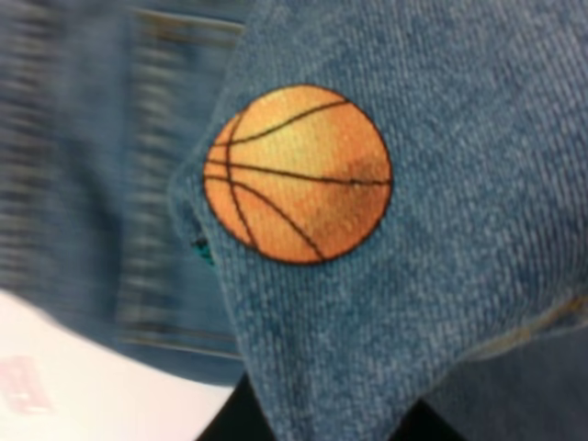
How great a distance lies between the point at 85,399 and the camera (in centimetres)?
25.6

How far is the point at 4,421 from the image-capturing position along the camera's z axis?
261mm

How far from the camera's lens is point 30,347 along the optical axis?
25.2 centimetres

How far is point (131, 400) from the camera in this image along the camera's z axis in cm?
25.4

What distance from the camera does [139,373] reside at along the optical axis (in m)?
0.250

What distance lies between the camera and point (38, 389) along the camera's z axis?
0.257 meters

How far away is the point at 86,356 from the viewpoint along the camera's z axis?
25.0cm

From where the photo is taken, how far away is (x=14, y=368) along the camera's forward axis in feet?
0.836
